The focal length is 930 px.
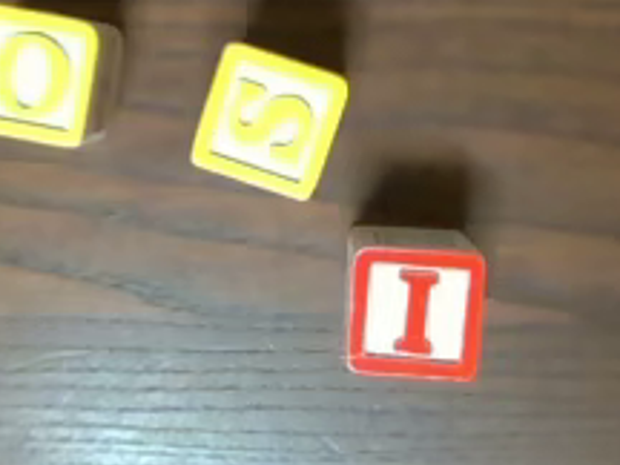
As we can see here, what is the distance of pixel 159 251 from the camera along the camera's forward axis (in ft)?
0.82

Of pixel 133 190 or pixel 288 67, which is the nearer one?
pixel 288 67

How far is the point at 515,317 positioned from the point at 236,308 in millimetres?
74

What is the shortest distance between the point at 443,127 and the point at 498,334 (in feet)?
0.19

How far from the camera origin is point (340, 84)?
213mm

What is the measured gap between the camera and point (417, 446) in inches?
10.24

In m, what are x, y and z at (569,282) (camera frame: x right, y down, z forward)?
(0.068, 0.013, 0.252)

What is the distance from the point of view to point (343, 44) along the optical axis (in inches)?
9.49

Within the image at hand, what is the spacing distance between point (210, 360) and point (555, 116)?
0.11 meters

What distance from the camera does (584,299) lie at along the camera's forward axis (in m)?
0.25

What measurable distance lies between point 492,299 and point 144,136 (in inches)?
4.01

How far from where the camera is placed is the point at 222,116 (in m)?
0.21

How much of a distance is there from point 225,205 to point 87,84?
0.05 meters

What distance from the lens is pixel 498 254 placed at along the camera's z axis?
251mm

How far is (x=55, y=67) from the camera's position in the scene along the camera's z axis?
0.693 ft

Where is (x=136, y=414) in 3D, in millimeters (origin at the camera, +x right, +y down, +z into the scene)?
(-49, 50, 258)

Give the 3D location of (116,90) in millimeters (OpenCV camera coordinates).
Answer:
(-51, -37, 239)

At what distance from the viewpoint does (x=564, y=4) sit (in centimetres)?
24.0

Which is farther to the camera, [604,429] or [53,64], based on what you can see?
[604,429]

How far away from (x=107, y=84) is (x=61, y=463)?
109 millimetres
